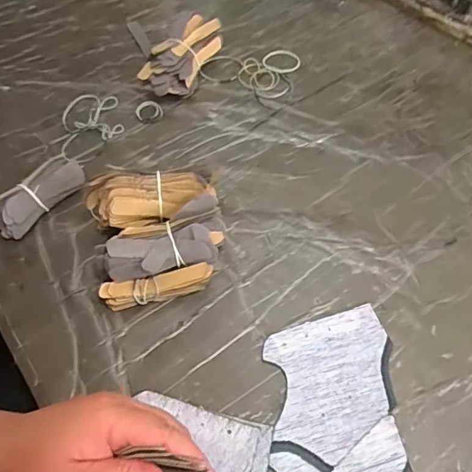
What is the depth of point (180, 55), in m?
0.556
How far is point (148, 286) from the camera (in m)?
0.412
